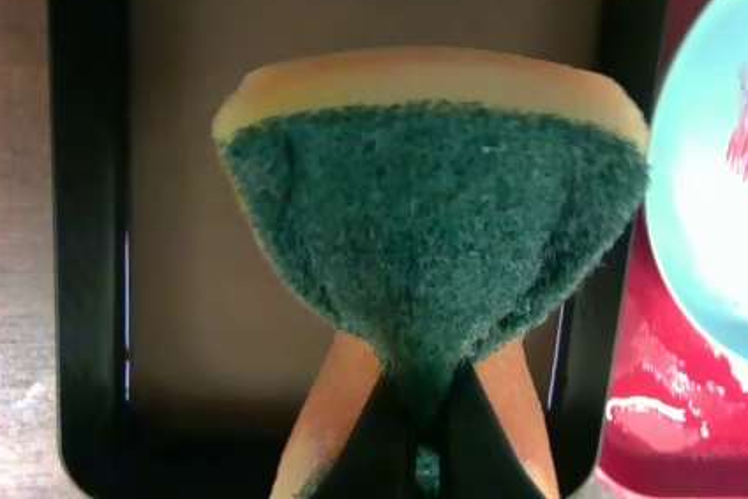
A gripper closing on the sponge needs an opening of about 0.047 m.
The camera depth at the black tray is 0.213 m.
From the look of it, the sponge is 0.073 m from the camera.
